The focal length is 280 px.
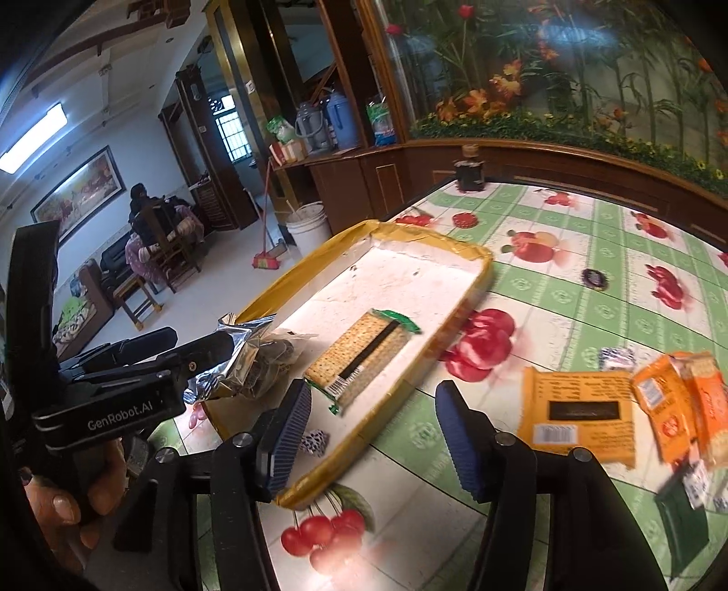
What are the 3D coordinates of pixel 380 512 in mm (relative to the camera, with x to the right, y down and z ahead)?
(6, 130, 149)

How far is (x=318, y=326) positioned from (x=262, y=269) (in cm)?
210.9

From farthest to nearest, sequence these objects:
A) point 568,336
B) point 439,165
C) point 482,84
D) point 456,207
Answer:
1. point 439,165
2. point 482,84
3. point 456,207
4. point 568,336

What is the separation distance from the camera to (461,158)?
1.085 meters

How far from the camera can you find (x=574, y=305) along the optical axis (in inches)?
8.98

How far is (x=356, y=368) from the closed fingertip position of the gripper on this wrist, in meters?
0.091

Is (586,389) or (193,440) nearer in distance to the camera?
(586,389)

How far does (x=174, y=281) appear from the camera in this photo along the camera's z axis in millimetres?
2614

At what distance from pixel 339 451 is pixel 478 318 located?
174 millimetres

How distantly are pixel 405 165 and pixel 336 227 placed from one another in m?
0.633

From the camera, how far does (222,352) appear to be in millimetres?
146

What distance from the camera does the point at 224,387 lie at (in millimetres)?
193

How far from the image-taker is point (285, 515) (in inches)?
6.16

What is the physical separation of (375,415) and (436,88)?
4.603 feet

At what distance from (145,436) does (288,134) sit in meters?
1.895

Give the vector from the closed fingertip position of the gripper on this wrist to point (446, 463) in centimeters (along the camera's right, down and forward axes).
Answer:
(4.9, 6.5, 3.6)

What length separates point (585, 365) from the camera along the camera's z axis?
0.180 m

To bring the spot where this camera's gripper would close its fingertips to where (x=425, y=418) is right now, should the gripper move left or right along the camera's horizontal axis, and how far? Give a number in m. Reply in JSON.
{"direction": "right", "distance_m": 0.039}

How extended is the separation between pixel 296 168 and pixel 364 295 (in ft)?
6.168

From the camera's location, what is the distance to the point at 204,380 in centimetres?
18.9

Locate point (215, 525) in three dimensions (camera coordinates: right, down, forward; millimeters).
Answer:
(-37, 50, 43)

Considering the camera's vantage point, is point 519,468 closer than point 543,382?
Yes

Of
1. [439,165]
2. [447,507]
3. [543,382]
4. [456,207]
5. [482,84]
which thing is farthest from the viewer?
[439,165]

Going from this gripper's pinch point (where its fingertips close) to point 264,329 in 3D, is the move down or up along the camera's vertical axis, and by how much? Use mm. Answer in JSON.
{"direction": "up", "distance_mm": 23}

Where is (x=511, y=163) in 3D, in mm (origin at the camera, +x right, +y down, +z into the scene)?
(585, -628, 947)

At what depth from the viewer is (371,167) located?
1.301 metres

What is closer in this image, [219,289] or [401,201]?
[401,201]
